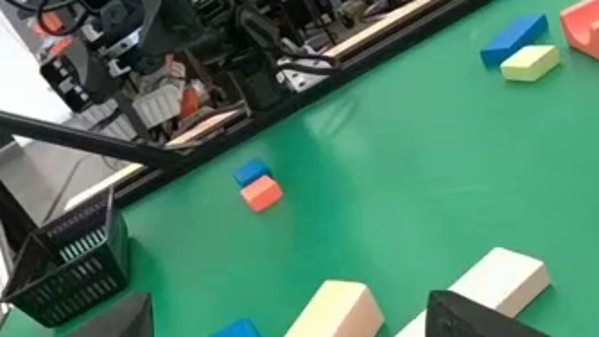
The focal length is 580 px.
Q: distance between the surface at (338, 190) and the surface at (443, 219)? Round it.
12 centimeters.
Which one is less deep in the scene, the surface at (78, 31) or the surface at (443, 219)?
The surface at (443, 219).
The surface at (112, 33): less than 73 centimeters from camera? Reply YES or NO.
YES.
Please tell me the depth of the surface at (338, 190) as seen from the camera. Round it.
48 centimeters.
